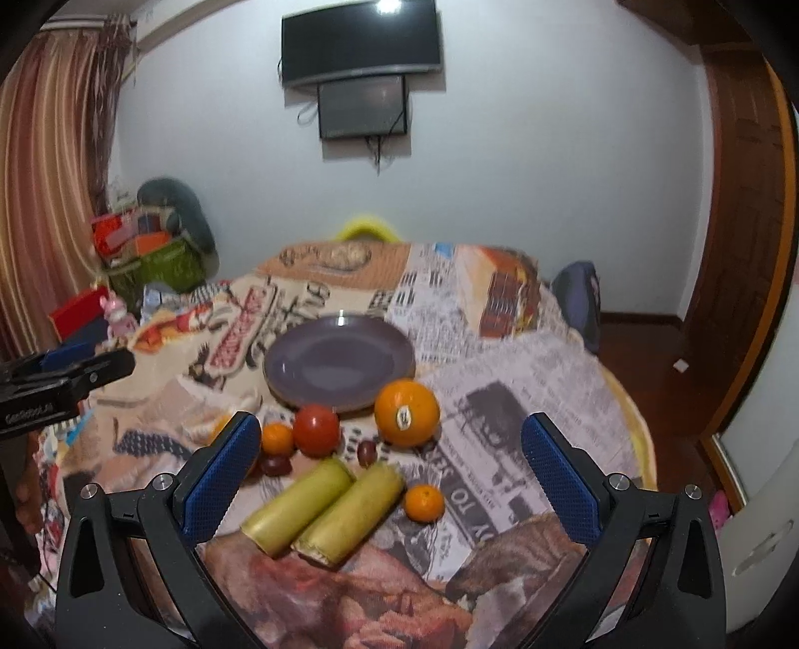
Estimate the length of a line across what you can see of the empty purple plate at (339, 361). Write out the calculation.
True size ≈ 18.9 cm
Opposite edges: (268, 386), (411, 342)
Size in the image = √((411 - 268)² + (386 - 342)²) = 150 px
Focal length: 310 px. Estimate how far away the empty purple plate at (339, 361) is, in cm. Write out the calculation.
Distance from the camera = focal length · true size / size in the image = 310 · 18.9 / 150 = 39.1 cm
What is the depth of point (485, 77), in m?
0.980
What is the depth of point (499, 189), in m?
1.258
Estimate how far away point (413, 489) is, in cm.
23.5
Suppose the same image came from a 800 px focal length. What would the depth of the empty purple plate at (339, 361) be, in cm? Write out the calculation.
Distance from the camera = focal length · true size / size in the image = 800 · 18.9 / 150 = 100.8 cm
